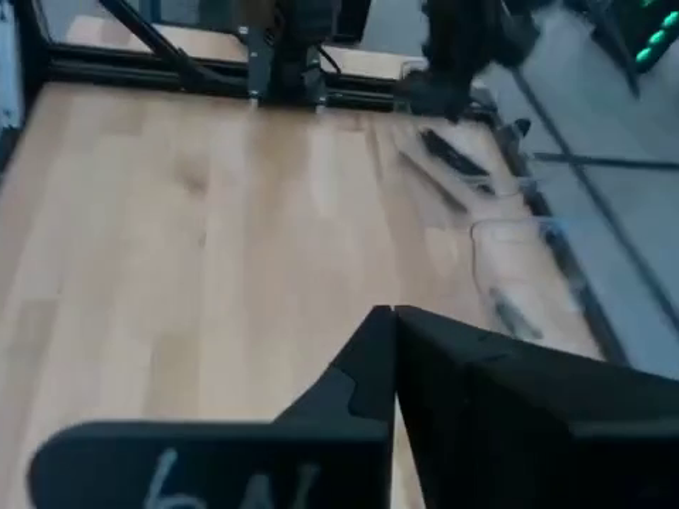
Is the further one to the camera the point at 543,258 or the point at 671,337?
the point at 671,337

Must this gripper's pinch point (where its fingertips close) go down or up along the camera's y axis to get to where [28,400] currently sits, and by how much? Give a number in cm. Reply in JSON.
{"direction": "down", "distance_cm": 11.2}

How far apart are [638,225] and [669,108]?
1.513 metres

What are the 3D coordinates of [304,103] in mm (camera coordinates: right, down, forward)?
(-57, -248, 751)

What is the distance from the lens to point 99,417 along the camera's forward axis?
0.409m

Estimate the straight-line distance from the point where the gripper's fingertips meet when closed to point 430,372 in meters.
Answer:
0.036

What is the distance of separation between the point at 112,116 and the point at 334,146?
0.323 metres

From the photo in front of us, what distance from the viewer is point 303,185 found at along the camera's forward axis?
2.121 feet

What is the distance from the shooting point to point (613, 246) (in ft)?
6.935

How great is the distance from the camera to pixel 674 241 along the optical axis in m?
2.226

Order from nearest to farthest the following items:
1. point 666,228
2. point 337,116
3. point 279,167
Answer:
point 279,167, point 337,116, point 666,228

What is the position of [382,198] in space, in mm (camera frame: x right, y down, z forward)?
(63, -82, 668)

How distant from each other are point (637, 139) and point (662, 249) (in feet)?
3.130

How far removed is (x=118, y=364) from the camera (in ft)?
1.446

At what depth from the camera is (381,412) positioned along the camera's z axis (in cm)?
6.1

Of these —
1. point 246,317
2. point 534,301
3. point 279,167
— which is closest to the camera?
point 246,317

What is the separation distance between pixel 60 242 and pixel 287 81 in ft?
1.313

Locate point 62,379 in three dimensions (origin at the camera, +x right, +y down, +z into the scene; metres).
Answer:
(-0.255, 0.115, 0.420)

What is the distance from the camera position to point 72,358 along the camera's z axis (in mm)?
434

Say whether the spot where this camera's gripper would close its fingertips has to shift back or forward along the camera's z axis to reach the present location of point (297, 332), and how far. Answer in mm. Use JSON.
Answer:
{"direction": "forward", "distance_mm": 396}

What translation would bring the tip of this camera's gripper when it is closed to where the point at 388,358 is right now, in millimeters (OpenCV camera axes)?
(-2, 0, -30)

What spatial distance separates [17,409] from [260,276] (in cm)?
26.0

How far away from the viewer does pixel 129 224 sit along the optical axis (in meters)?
0.540

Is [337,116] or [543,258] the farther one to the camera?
[337,116]

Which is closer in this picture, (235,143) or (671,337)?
(235,143)

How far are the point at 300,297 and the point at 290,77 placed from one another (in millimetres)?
368

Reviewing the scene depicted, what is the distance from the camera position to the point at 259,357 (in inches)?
18.82
